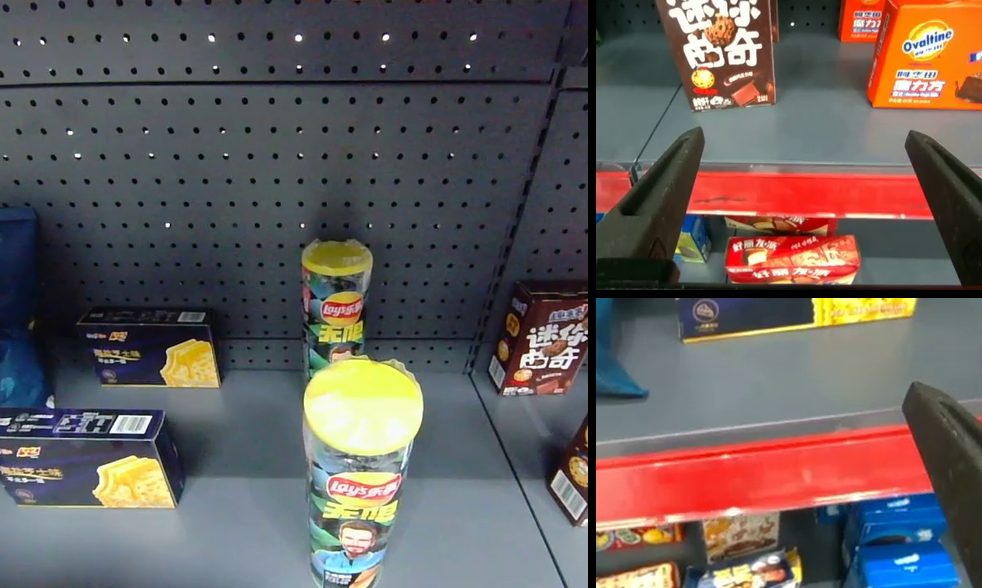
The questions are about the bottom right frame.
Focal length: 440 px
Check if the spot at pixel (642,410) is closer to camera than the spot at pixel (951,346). Yes.
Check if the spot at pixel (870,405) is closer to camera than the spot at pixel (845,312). Yes.
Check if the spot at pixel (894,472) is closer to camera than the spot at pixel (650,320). Yes.
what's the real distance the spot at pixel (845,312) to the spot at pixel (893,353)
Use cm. ~4.3 cm
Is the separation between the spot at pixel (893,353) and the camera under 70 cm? Yes.
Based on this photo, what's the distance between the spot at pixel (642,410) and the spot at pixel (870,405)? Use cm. It's about 13.2 cm.
